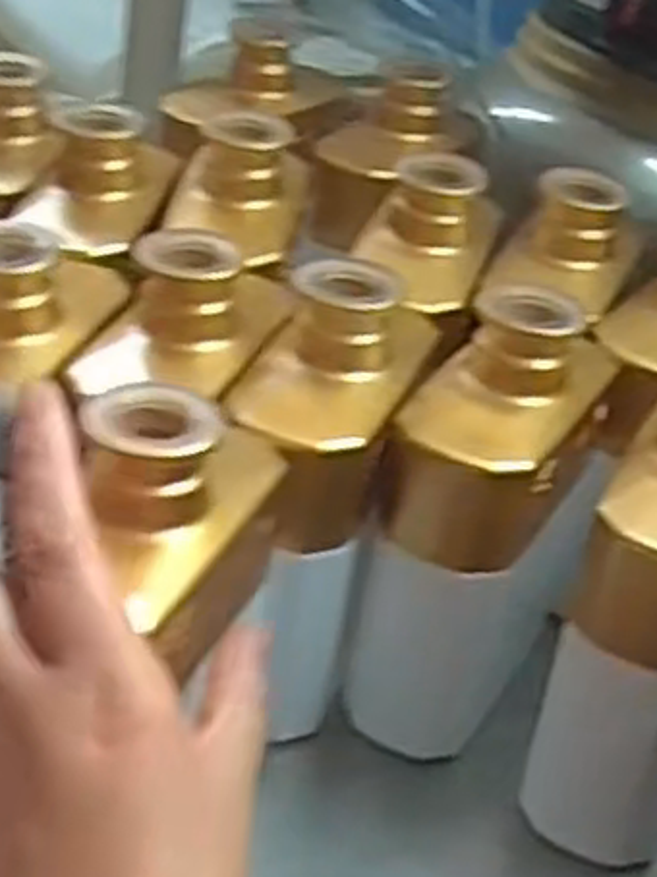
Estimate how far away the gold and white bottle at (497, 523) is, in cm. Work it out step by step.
Edge pixels: (528, 286), (434, 761)
True size: about 18.3 cm
Apparent size = sqrt((528 - 434)^2 + (761 - 286)^2) = 484 px
Focal length: about 1320 px
Depth = focal length * true size / apparent size = 1320 * 18.3 / 484 = 49.9 cm
